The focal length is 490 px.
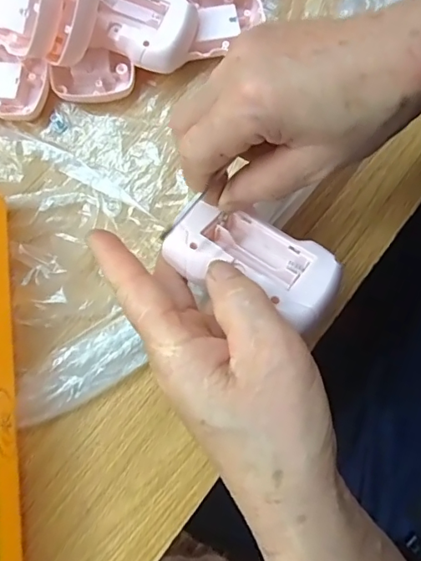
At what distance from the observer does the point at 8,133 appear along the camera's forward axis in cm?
31.6

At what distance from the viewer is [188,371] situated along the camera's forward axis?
0.646 ft

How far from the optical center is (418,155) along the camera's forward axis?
0.306 m

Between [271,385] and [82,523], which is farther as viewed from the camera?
[82,523]

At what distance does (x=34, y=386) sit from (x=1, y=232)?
0.095m

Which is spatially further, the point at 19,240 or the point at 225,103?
the point at 19,240

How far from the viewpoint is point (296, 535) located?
188 millimetres

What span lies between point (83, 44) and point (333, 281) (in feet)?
0.700

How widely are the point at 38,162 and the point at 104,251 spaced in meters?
0.124

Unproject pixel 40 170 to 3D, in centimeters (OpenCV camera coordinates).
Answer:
(-11.0, -7.5, 31.9)

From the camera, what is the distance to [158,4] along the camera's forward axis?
0.989 feet

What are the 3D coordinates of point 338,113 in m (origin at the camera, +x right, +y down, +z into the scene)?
(0.051, -0.067, 0.183)

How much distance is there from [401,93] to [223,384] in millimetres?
134

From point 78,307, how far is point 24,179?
0.320 feet

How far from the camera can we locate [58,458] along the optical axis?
0.304m

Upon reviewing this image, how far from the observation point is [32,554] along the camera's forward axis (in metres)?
0.298

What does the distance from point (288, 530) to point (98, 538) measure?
0.152 meters

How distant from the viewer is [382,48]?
17.8 cm

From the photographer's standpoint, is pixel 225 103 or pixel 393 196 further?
pixel 393 196

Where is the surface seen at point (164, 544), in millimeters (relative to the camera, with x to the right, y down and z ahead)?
(-24, 142, 295)

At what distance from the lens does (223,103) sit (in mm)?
190
